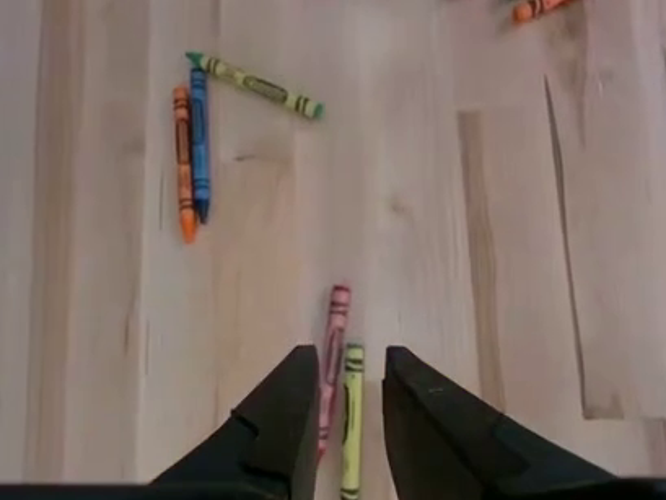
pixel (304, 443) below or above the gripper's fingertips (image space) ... below
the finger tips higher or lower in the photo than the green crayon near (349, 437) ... higher
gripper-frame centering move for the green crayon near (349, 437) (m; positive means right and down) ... 0.008, 0.100
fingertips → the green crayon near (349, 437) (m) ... 0.153
